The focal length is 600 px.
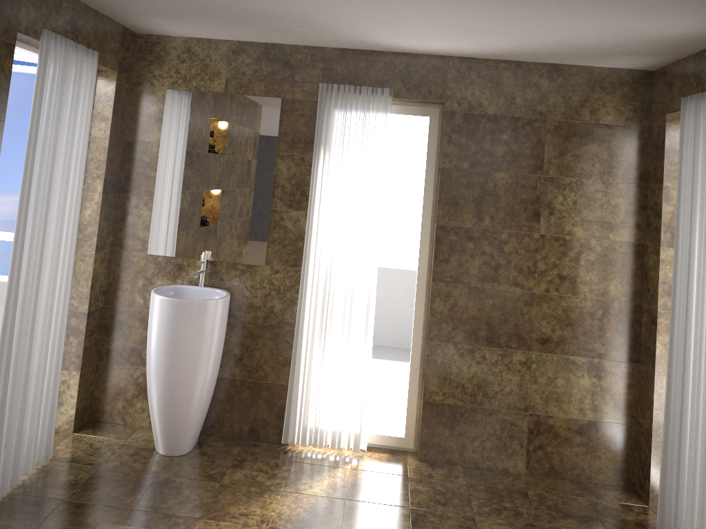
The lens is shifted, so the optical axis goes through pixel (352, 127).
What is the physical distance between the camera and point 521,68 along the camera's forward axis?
3773 mm

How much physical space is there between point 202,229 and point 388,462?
71.1 inches

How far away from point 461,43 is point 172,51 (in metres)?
1.89

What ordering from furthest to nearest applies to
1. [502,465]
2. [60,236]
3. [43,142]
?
[502,465] → [60,236] → [43,142]

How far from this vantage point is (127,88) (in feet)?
12.8

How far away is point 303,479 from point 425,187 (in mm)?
1811

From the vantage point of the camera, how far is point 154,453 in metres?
3.41

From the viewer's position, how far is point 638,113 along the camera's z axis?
146 inches

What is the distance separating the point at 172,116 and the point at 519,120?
7.32 feet

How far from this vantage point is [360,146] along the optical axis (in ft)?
12.4

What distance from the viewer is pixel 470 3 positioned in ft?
8.87

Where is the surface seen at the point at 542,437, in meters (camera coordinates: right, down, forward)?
(1.13, 1.86, 3.56)

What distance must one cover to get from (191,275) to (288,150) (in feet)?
3.31

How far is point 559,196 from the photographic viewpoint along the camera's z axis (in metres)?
3.69

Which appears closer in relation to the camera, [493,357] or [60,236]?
[60,236]

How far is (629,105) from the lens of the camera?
371 centimetres

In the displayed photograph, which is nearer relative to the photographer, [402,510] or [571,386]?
[402,510]

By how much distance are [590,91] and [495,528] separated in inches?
97.5

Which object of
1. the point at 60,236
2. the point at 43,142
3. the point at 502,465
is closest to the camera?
the point at 43,142

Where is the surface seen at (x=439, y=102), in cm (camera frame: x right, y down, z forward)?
(55, -16, 382)

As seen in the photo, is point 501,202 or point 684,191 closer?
point 684,191

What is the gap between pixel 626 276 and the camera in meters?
3.61

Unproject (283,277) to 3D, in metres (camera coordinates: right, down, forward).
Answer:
(-0.44, 0.94, 3.76)
